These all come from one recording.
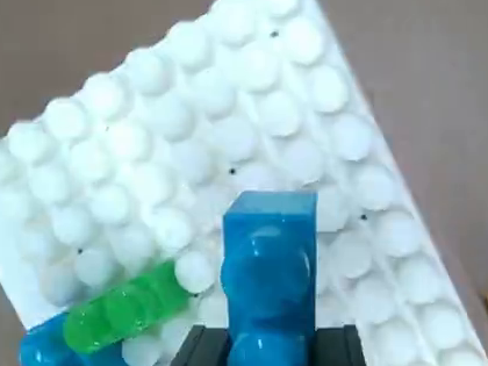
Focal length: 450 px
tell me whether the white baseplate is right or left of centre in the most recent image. left
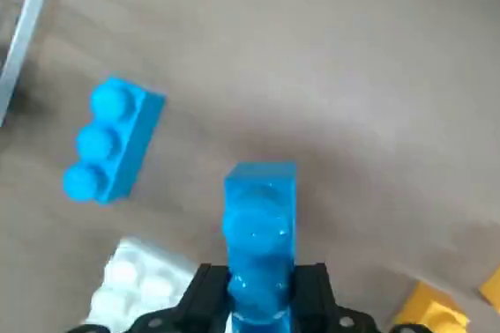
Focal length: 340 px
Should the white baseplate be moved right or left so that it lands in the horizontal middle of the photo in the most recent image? right
